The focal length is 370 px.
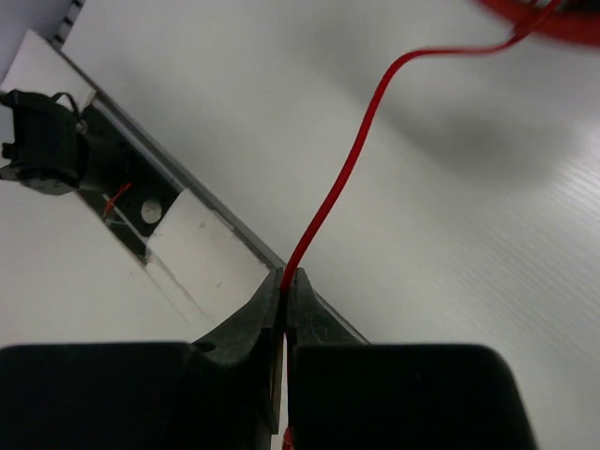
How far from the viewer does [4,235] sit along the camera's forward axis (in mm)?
558

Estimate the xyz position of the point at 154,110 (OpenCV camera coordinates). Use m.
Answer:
(-0.179, -0.142, 0.446)

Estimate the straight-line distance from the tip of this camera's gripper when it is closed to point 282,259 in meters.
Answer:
0.223

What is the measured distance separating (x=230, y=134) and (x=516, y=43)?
0.275 metres

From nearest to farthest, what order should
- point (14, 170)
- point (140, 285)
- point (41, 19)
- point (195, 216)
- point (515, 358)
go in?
point (515, 358) < point (14, 170) < point (195, 216) < point (140, 285) < point (41, 19)

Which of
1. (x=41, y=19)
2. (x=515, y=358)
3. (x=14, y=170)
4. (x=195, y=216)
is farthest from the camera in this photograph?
(x=41, y=19)

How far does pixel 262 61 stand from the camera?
0.389 meters

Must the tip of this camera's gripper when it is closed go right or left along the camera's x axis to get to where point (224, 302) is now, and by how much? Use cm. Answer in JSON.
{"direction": "left", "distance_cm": 7.7}

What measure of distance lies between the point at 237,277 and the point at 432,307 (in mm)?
194

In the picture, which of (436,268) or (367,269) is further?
(367,269)

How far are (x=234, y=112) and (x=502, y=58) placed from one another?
0.845 ft

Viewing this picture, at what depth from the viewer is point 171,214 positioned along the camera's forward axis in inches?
16.85

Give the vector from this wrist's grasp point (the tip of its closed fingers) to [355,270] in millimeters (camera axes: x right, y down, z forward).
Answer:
(55, 20, 192)

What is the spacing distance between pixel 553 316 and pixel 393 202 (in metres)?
0.151

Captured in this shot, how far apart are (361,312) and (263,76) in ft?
0.849

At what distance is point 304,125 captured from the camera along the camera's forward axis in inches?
14.44

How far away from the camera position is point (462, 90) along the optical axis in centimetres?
31.0

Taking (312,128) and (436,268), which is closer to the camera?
(436,268)

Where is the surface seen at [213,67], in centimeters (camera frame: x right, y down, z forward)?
(-9.9, -17.9, 41.3)

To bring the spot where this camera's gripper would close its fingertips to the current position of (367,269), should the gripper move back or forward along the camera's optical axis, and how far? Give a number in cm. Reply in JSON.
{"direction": "forward", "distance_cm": 18.7}

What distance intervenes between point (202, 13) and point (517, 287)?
1.406 ft

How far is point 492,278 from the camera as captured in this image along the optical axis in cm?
29.5

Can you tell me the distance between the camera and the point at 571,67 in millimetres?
279

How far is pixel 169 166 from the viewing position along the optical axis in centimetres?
43.5

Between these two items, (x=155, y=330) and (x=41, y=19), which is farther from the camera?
(x=41, y=19)

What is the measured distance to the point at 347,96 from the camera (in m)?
0.350

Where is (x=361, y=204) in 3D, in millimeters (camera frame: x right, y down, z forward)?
(55, -21, 341)
